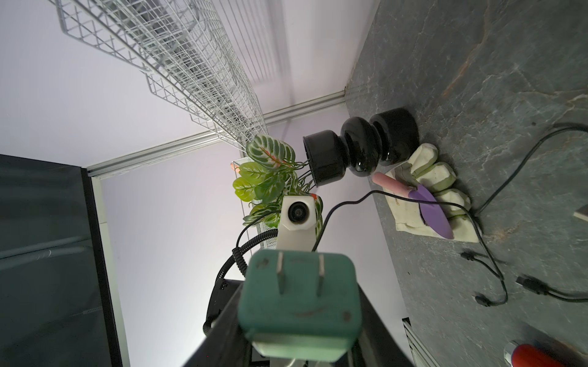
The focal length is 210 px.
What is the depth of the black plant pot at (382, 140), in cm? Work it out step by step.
Real size ~ 18.3 cm
Opposite edges: (308, 159), (417, 132)
Size in the image = sqrt((417 - 308)**2 + (159 - 132)**2) = 112 px
Distance from the camera = focal length * real size / size in the image = 210 * 18.3 / 112 = 34.3 cm
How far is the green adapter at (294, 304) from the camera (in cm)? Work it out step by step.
Real size ~ 3.9 cm
Opposite edges: (239, 300), (360, 309)
Size in the image = sqrt((360 - 239)**2 + (309 - 300)**2) = 121 px
Distance from the camera = focal length * real size / size in the image = 210 * 3.9 / 121 = 6.8 cm
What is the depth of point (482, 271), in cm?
27.6
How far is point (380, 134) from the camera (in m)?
0.350
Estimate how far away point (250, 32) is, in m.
0.400
